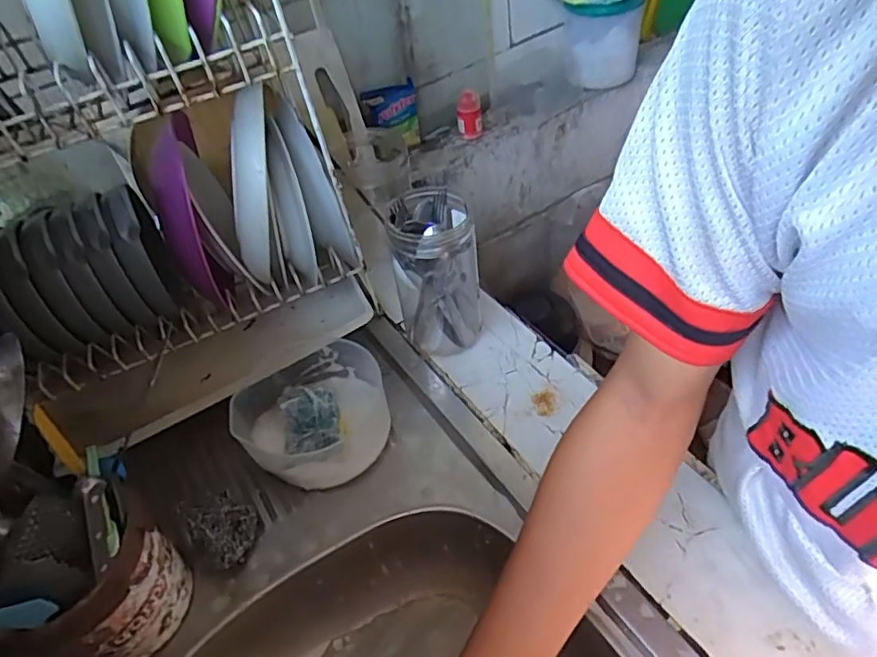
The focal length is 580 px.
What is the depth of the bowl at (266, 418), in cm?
58.6
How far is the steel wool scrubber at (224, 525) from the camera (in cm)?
53.2
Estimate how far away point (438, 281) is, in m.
0.584
